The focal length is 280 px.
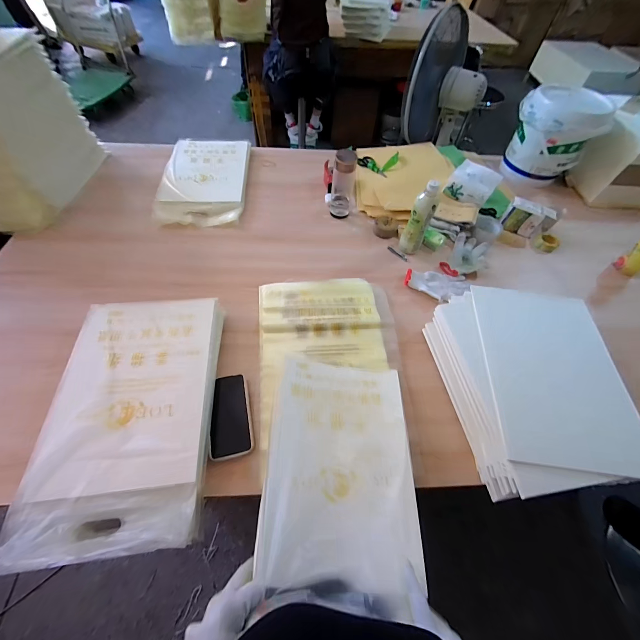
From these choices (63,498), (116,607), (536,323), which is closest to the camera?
(63,498)

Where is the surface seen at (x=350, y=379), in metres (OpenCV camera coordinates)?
(0.066, 0.131, 0.622)

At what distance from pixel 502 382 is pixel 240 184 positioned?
95.5 cm

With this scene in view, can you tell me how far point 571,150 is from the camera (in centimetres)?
93.7

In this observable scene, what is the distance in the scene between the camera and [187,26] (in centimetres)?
166.8

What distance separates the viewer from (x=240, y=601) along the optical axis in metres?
0.323

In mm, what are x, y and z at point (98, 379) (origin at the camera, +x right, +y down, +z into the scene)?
(-426, 113, 545)

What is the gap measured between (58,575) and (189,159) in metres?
1.569

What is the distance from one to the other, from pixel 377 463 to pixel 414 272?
50.7 cm

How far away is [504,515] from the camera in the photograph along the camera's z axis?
1197mm

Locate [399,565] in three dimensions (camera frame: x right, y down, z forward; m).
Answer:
(0.105, 0.324, 0.374)

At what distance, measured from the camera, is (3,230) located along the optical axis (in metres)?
0.808

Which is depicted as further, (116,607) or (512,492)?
(116,607)

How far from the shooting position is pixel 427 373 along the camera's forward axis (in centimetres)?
65.6

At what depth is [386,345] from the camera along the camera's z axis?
0.684 metres

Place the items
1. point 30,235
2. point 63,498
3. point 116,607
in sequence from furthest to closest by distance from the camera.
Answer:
1. point 116,607
2. point 30,235
3. point 63,498

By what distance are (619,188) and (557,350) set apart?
0.966 metres

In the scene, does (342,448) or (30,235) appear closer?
(342,448)

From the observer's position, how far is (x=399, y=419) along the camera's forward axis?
56.1cm

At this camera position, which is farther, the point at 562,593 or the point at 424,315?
the point at 562,593

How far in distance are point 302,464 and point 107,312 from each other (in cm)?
54.4

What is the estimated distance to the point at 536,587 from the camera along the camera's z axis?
111.7 cm

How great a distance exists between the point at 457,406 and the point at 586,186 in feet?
3.389
